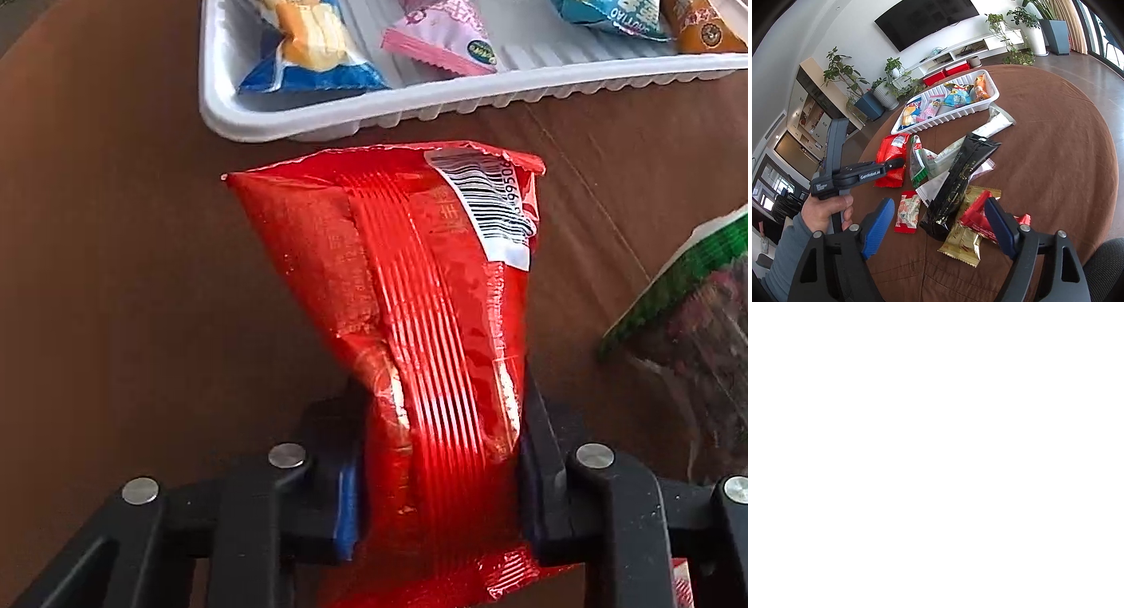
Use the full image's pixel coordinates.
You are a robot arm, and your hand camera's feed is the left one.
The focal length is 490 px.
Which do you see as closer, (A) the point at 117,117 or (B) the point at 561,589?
(B) the point at 561,589

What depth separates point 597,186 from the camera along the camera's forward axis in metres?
0.189

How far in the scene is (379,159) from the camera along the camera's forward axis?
0.342 ft

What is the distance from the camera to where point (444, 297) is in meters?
0.091

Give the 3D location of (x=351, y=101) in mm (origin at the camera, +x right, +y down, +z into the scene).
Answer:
(-9, -69, 159)

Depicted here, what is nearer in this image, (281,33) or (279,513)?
(279,513)

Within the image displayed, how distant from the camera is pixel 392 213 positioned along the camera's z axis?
0.314 feet

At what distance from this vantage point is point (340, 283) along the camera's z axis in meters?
0.093

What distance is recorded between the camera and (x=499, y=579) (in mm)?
96

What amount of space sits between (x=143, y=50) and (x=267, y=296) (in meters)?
0.173

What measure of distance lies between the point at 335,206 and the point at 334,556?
64 millimetres

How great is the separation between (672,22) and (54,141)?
0.349m

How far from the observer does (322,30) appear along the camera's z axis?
0.591 ft

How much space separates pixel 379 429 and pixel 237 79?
16.1cm

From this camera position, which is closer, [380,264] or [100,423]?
[380,264]

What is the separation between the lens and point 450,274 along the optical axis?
92 mm

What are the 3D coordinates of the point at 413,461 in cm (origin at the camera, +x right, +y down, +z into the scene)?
(0.7, 2.8, 8.5)
